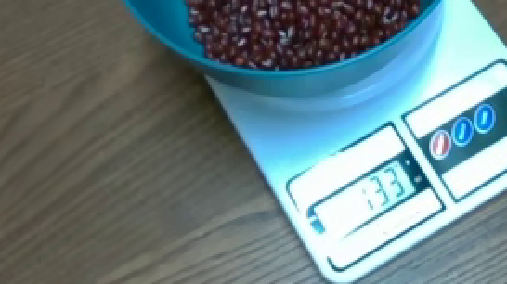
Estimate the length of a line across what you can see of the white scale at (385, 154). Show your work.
Actual size ≈ 15.2 cm
Edges: (271, 187), (505, 47)
Size in the image = √((505 − 271)² + (187 − 47)²) = 273 px
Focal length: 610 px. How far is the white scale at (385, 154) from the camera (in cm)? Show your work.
Distance = focal length × actual size / size in the image = 610 × 15.2 / 273 = 34.0 cm
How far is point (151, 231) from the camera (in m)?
0.338
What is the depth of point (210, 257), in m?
0.333
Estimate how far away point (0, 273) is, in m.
0.334
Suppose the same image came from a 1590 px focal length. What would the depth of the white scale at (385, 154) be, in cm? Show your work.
Distance = focal length × actual size / size in the image = 1590 × 15.2 / 273 = 88.5 cm
